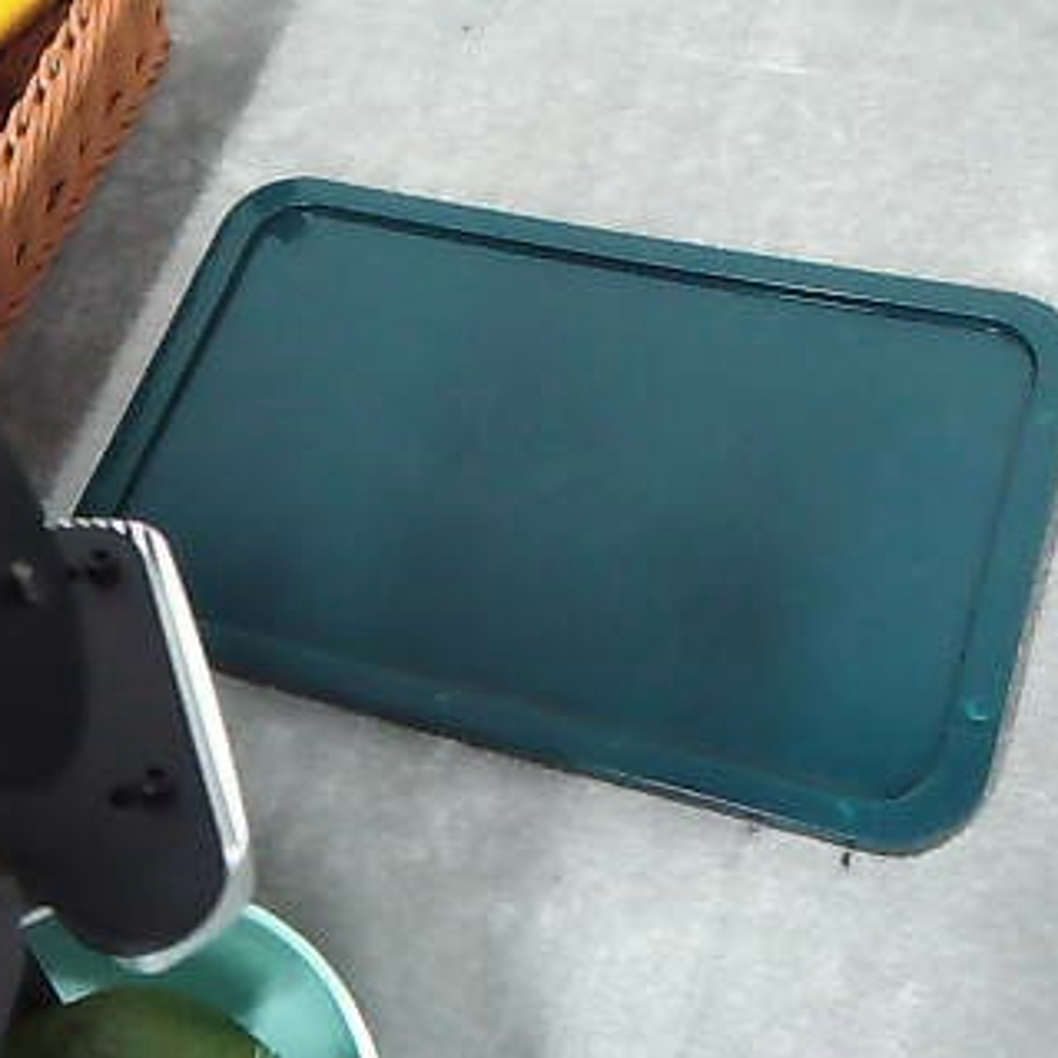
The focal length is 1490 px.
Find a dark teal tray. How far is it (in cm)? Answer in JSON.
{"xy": [661, 515], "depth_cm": 41.1}
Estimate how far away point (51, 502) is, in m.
0.452
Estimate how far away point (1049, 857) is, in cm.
35.7
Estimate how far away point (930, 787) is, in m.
0.363
